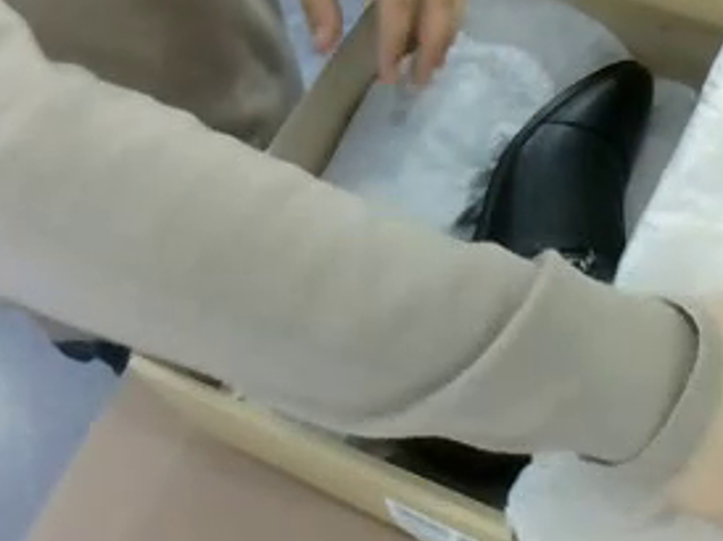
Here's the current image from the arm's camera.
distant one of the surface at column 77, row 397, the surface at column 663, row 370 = the surface at column 77, row 397
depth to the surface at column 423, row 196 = 52.2 cm
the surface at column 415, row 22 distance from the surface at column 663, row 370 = 25.6 cm
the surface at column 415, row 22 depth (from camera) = 50.6 cm
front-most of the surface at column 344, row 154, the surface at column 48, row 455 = the surface at column 344, row 154
